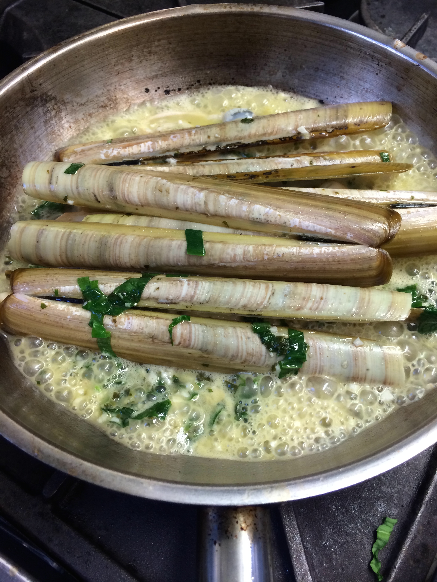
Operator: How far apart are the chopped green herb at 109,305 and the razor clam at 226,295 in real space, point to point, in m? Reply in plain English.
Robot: Best guess: 0.049 metres.
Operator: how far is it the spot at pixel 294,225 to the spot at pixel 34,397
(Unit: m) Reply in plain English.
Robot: It's about 0.134 metres.
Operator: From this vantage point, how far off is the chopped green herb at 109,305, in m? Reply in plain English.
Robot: Estimated at 0.199 metres.
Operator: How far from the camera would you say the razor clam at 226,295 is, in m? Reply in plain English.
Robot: Estimated at 0.195 metres.
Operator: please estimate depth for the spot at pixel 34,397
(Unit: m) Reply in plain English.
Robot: 0.208 metres from the camera.
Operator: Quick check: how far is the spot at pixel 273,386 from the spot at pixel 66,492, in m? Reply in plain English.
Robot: That's roughly 0.102 metres.
